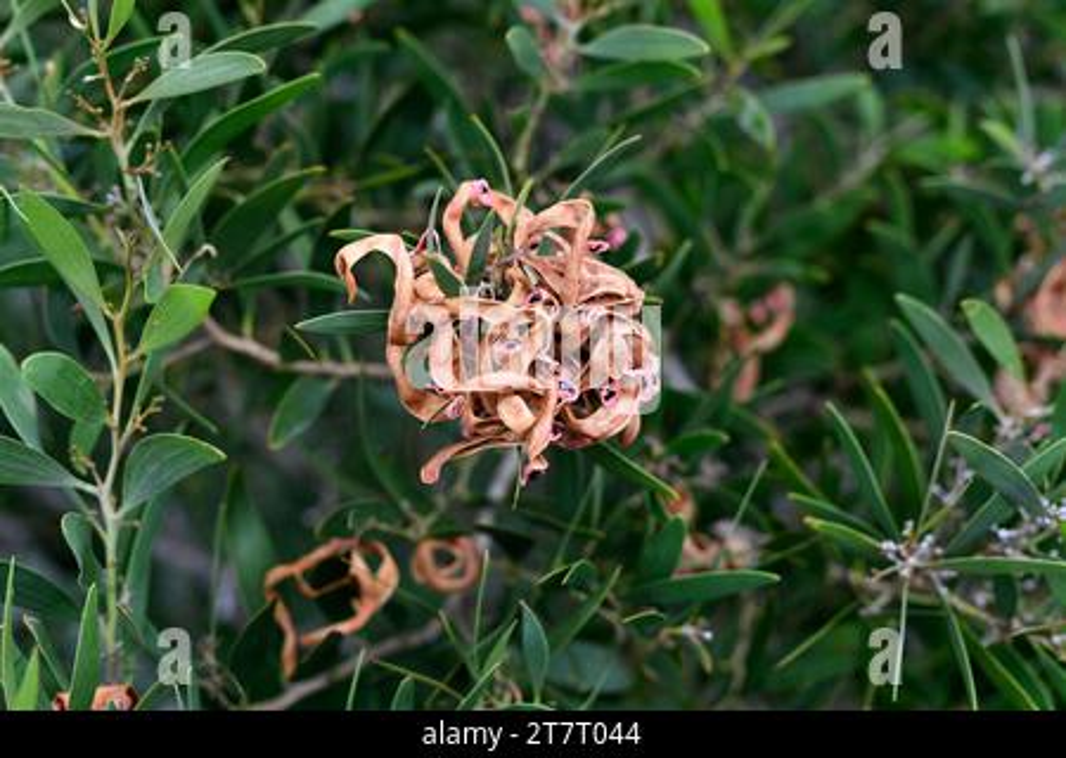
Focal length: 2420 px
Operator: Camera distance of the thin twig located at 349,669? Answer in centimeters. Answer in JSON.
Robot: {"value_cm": 90.0}
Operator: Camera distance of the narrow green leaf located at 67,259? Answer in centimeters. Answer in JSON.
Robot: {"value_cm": 71.9}
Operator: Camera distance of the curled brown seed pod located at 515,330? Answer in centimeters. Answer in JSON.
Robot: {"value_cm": 70.4}
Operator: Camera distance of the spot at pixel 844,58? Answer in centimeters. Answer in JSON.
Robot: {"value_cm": 116.9}
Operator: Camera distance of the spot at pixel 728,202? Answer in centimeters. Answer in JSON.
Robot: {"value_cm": 105.4}
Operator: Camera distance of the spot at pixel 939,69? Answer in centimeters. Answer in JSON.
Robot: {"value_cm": 115.2}
